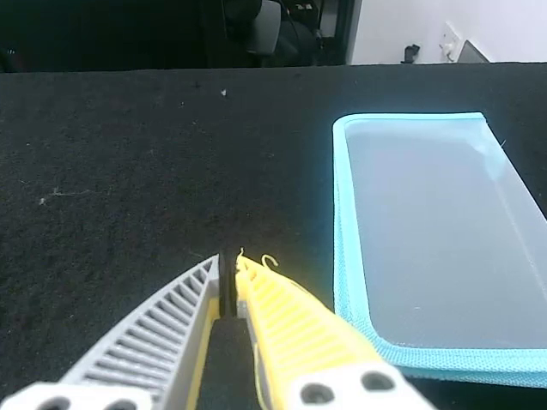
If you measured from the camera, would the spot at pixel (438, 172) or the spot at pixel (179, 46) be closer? the spot at pixel (438, 172)
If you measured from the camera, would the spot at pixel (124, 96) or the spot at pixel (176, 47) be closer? the spot at pixel (124, 96)
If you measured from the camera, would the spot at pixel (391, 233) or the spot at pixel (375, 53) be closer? the spot at pixel (391, 233)
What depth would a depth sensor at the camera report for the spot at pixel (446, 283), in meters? approx. 0.239 m
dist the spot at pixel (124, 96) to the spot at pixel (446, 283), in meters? approx. 0.325 m
